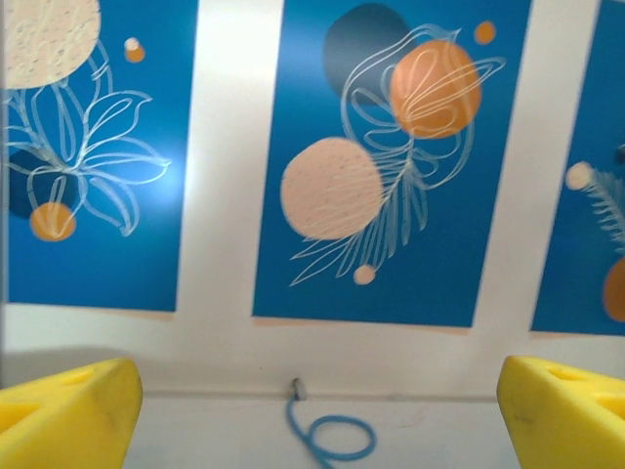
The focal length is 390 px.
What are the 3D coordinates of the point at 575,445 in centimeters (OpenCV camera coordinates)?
(4.7, 3.8, 6.8)

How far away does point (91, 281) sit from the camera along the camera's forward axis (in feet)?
1.962

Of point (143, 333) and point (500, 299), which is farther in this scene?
point (500, 299)

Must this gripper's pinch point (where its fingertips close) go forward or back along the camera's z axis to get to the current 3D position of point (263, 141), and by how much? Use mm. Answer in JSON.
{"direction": "forward", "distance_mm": 512}

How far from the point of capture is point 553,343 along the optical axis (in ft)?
2.491

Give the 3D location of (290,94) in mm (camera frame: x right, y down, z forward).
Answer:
(-35, -218, 600)

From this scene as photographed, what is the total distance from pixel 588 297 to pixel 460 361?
0.954 ft

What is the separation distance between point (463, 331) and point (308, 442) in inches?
14.17

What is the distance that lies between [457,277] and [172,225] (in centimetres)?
50.5

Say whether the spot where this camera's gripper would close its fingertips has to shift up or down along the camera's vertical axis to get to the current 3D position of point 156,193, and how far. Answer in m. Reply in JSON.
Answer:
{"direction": "up", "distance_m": 0.097}

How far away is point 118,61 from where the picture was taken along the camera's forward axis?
55.2cm

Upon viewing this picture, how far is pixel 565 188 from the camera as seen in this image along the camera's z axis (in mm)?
706

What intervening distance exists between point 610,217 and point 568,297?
17.3cm

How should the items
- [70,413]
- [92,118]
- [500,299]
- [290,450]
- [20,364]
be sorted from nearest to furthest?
[70,413] → [290,450] → [92,118] → [20,364] → [500,299]

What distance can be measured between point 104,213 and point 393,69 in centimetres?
50.6

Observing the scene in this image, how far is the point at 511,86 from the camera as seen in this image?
2.150ft

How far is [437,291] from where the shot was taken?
0.700 metres

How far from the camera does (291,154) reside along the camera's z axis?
0.617 m

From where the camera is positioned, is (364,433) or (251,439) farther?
(364,433)

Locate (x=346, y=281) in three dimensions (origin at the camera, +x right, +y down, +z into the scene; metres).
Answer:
(0.057, 0.083, 0.669)

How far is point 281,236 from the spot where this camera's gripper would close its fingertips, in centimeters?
54.7

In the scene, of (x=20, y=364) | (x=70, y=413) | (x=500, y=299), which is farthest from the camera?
(x=500, y=299)

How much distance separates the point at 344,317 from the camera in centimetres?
67.8

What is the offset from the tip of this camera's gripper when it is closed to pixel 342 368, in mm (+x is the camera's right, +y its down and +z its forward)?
(51, 208, 599)

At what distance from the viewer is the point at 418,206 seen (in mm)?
668

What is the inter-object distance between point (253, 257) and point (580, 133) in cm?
62.8

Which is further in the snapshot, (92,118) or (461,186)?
(461,186)
